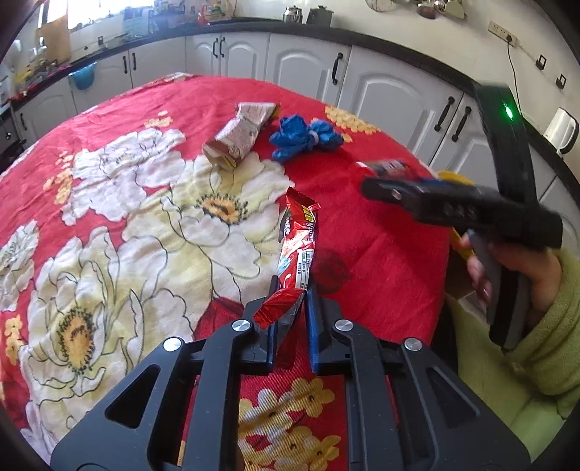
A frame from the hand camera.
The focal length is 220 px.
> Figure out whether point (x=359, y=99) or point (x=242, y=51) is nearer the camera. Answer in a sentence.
Of point (x=242, y=51) and point (x=359, y=99), the lower depth value goes to point (x=359, y=99).
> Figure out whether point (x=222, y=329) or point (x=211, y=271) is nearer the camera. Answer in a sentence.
Of point (x=211, y=271) and point (x=222, y=329), the lower depth value goes to point (x=222, y=329).
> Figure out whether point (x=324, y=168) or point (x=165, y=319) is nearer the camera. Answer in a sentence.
Of point (x=165, y=319) and point (x=324, y=168), the lower depth value goes to point (x=165, y=319).
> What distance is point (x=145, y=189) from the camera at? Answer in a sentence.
Judging by eye, point (x=145, y=189) is 16.9 centimetres from the camera.
